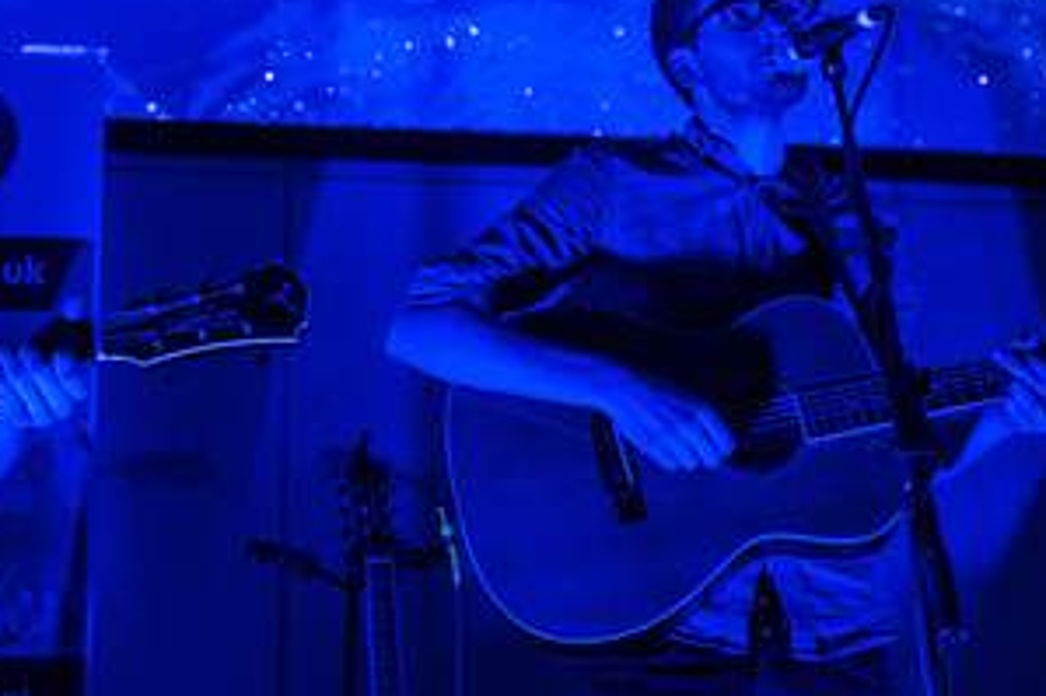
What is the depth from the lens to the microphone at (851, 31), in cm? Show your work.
Opposite edges: (795, 42), (895, 16)
Physical size parallel to the image plane ~ 13.2 cm
Size in pixels = sqrt((895 - 795)**2 + (42 - 16)**2) = 103 px
Focal length ~ 1970 px
Depth = focal length * physical size / size in pixels = 1970 * 13.2 / 103 = 252.5 cm
